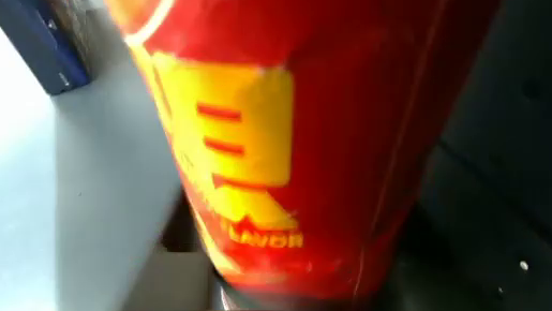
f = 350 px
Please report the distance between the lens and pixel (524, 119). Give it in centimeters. The camera is 9.1 centimeters from pixel (524, 119).
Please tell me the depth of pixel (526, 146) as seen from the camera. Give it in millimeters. Pixel (526, 146) sits about 94 millimeters away.
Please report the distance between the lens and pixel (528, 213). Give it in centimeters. 10.0 centimeters from the camera.
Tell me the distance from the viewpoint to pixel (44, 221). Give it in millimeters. Pixel (44, 221) sits about 210 millimeters away.
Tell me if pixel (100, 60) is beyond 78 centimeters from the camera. no
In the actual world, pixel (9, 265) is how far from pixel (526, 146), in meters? Approximately 0.244 meters.
